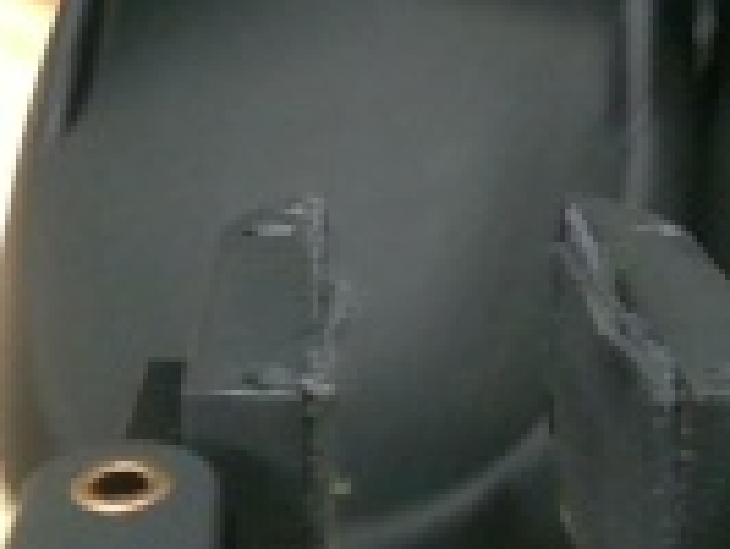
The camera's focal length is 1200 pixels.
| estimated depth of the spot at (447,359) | 6.0 inches. |
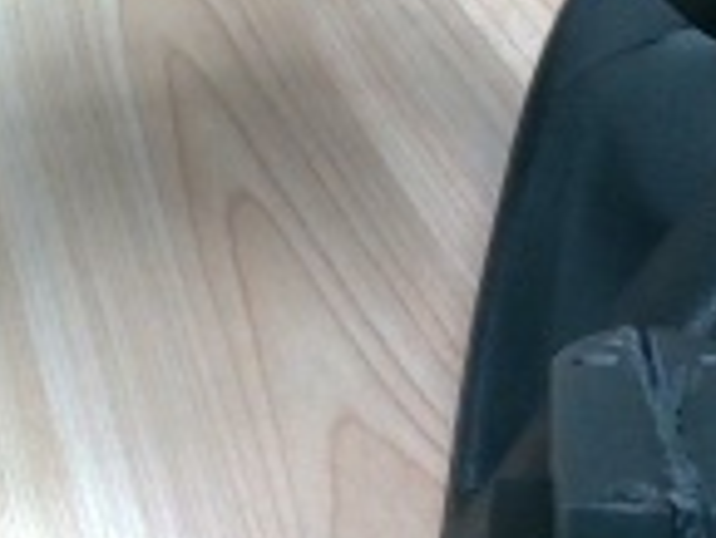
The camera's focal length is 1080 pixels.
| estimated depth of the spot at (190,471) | 7.3 inches. |
